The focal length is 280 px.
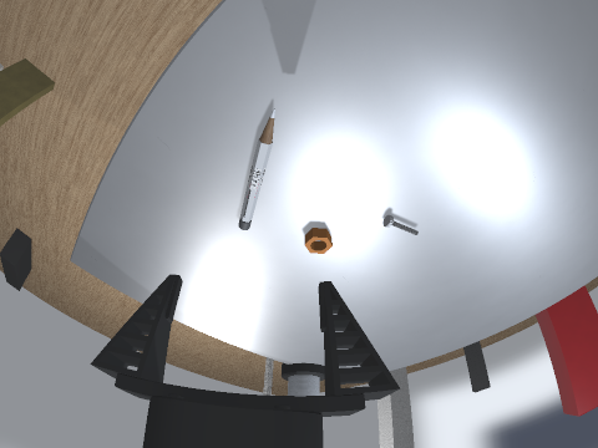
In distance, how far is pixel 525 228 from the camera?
0.698 ft

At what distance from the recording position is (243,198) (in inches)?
7.73

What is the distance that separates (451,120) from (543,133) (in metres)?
0.088

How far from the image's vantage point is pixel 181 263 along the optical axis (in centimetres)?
25.5

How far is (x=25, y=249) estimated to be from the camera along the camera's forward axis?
1613mm

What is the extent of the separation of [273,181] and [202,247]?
0.099 metres

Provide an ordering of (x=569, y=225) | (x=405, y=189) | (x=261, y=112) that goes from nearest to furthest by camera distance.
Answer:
(x=261, y=112)
(x=405, y=189)
(x=569, y=225)

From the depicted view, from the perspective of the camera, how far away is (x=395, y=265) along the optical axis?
25.1 cm

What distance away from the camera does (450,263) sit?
24.9cm

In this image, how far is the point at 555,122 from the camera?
0.135 m

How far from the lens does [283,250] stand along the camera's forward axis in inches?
9.33

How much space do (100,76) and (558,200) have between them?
1.455 m

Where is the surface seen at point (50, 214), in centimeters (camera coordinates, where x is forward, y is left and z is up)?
(147.8, 183.8, 7.0)

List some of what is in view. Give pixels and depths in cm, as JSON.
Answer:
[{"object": "nut", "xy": [318, 245], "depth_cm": 22.4}, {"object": "bolt", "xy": [389, 222], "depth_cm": 20.0}, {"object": "pencil", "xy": [257, 173], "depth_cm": 17.1}]

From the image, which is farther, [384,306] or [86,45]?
[86,45]

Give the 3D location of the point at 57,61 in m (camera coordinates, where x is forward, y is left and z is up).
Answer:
(0.776, 1.103, 0.756)

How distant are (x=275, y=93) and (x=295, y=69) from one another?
0.060 ft
